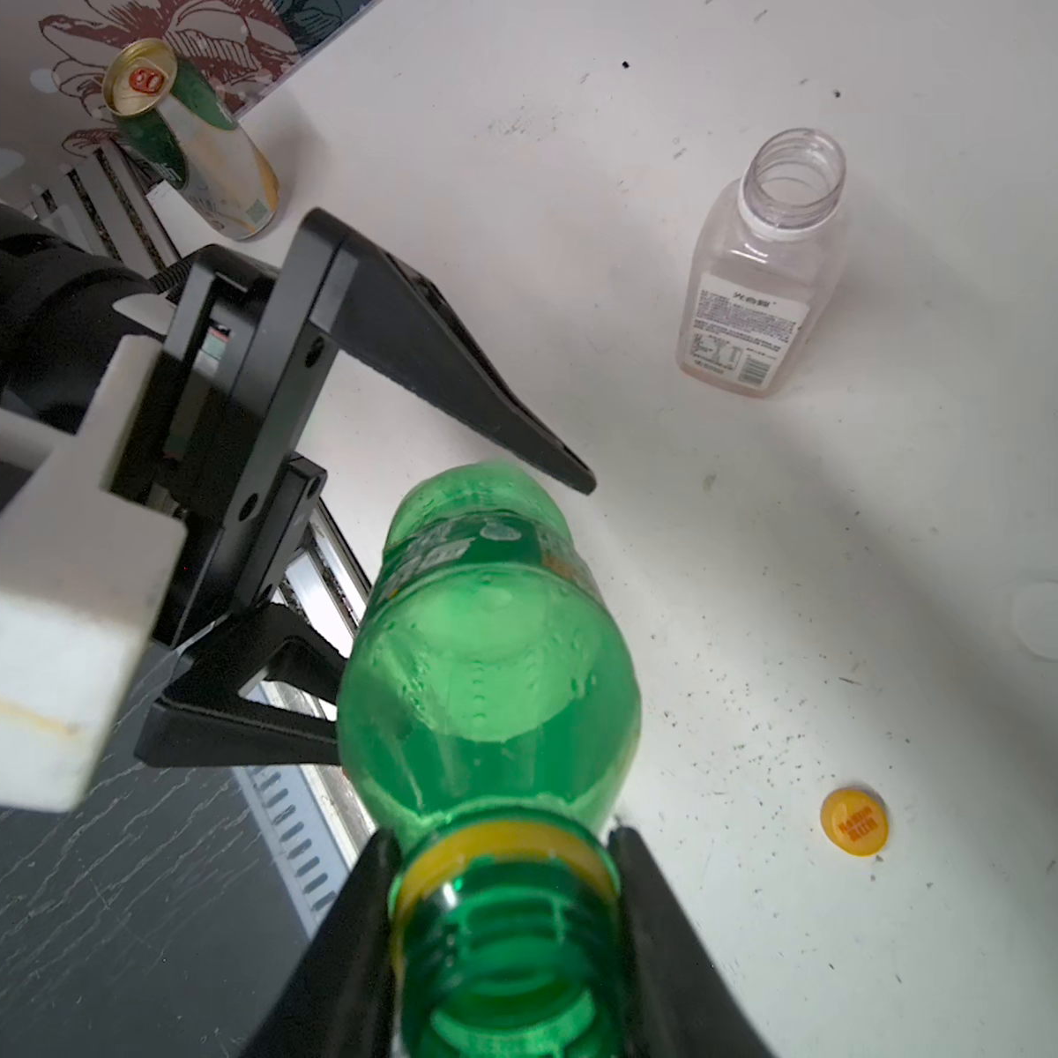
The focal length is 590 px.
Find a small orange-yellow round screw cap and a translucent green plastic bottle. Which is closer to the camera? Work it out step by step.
Small orange-yellow round screw cap: pixel (853, 813), depth ≈ 31.4 cm
Translucent green plastic bottle: pixel (488, 696), depth ≈ 9.7 cm
Comparison: 9.7 < 31.4
Answer: translucent green plastic bottle
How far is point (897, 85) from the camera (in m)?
0.400
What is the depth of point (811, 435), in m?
0.366
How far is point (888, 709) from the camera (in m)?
0.330
